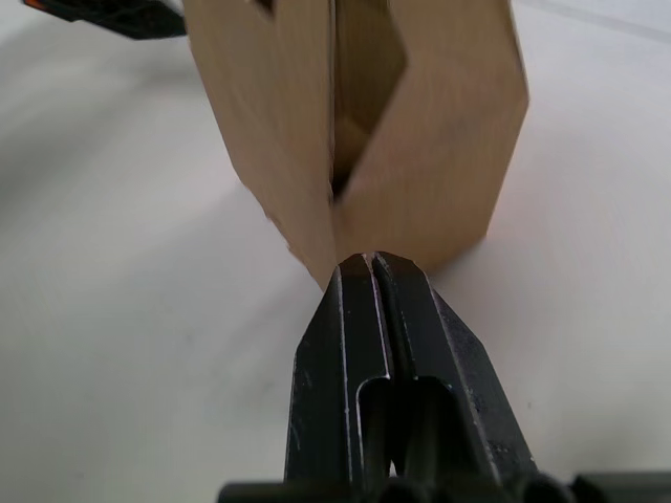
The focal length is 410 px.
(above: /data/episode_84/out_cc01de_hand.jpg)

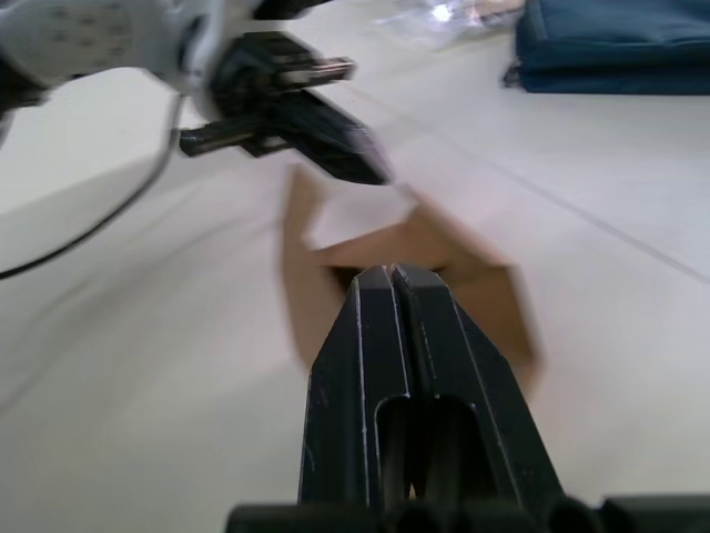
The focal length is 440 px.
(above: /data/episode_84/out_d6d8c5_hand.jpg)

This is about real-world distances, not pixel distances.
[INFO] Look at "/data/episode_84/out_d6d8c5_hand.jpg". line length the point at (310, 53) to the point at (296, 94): 0.028 meters
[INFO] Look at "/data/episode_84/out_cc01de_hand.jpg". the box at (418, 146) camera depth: 0.102 meters
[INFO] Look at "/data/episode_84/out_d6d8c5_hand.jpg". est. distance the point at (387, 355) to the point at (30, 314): 0.296 meters
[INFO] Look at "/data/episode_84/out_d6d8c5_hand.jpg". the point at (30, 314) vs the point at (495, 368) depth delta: 0.205 meters
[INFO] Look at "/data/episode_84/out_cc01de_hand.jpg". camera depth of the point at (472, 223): 0.144 meters
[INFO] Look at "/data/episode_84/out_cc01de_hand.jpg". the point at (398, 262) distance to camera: 0.085 meters
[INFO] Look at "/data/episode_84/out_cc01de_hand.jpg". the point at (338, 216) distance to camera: 0.098 meters
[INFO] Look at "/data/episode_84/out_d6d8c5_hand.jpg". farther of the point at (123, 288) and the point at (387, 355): the point at (123, 288)
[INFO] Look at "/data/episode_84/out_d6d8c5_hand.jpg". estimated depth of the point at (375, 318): 0.071 meters
